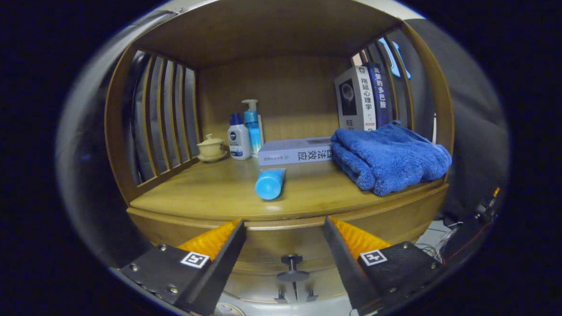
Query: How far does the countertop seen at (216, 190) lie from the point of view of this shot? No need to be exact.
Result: 9 in
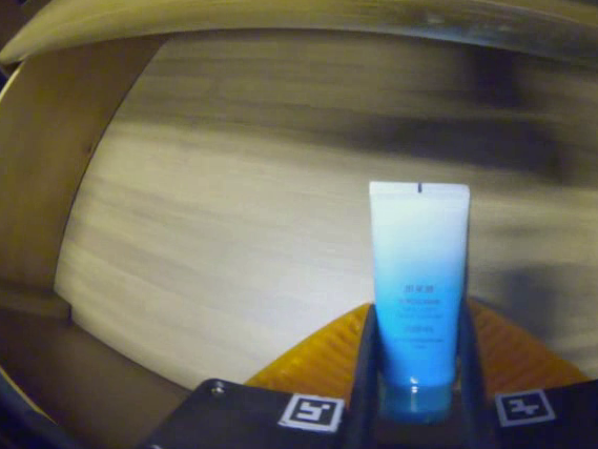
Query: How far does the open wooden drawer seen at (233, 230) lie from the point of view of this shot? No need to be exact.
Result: 8 in
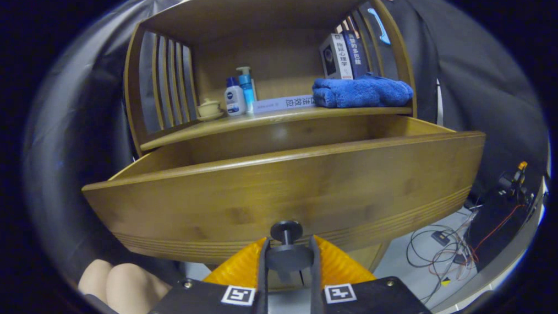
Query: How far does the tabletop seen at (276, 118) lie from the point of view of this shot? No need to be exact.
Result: 11 in
